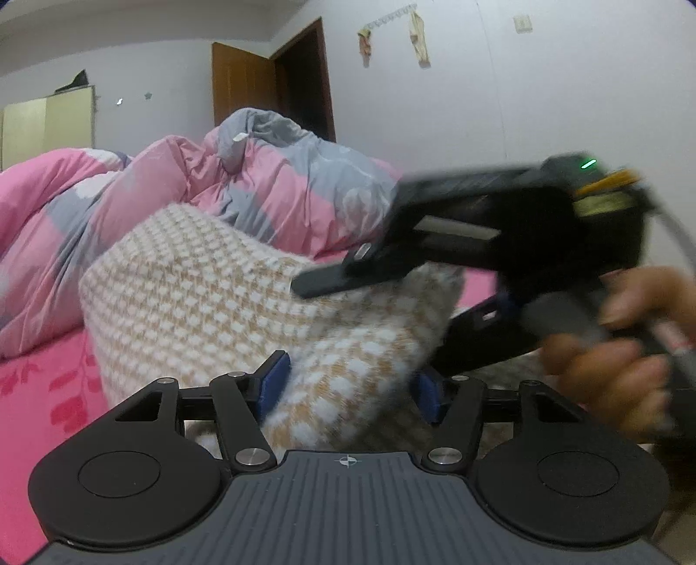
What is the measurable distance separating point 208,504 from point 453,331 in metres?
0.178

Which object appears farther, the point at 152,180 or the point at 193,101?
the point at 193,101

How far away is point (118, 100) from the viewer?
174.5 cm

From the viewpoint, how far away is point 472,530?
43 mm

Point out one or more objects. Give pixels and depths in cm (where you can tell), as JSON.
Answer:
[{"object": "brown door", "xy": [244, 83], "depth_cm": 220.7}, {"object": "pale wardrobe", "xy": [44, 126]}, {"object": "pink bed sheet", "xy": [35, 391]}, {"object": "fluffy beige-and-white checked sweater", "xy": [209, 296]}, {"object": "crumpled pink-and-grey duvet", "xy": [131, 196], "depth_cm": 50.8}]

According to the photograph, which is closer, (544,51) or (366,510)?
(366,510)

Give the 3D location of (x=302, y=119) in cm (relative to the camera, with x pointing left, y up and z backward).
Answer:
(38.5, 138.4, -243.9)

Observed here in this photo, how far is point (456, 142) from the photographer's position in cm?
149.9

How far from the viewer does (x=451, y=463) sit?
0.061m

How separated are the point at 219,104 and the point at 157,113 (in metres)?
0.526

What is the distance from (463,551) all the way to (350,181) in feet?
2.637

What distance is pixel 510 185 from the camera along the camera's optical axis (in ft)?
0.412

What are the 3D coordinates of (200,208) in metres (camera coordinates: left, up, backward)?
(0.314, 0.167, -0.632)

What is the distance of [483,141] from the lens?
4.540ft

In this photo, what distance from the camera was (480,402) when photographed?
85 mm

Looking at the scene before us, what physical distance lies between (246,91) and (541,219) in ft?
9.148

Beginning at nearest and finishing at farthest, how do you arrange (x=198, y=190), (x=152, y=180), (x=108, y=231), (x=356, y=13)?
(x=108, y=231)
(x=152, y=180)
(x=198, y=190)
(x=356, y=13)

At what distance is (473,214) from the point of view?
13.8 centimetres
